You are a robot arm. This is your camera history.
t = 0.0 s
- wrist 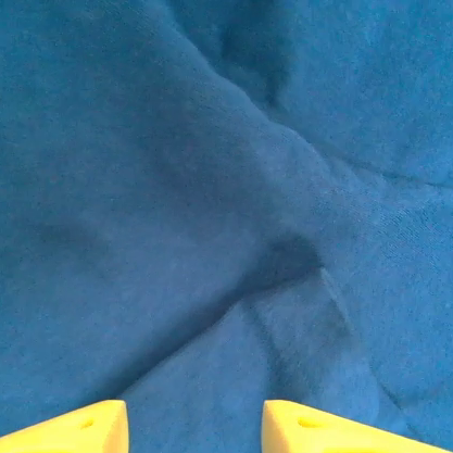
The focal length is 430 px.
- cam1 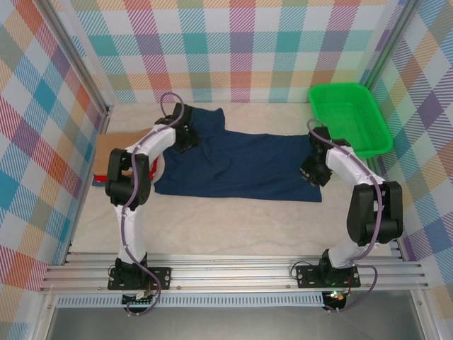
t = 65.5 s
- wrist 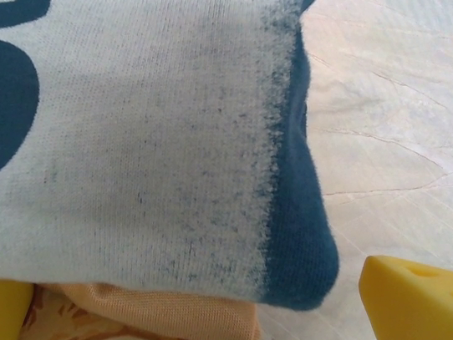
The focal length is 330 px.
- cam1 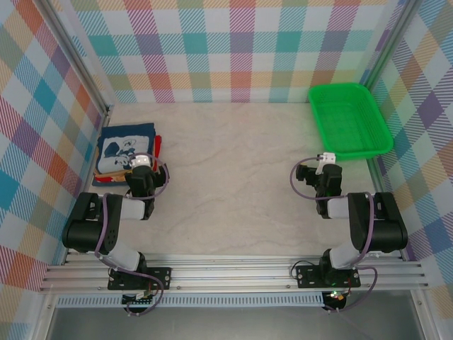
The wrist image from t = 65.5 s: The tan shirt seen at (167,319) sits 1.9 centimetres from the gripper's fingertips.
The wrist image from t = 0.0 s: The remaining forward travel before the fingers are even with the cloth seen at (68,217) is 5.3 centimetres.
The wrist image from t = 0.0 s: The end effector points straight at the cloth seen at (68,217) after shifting 3.8 centimetres to the left and 2.8 centimetres up.
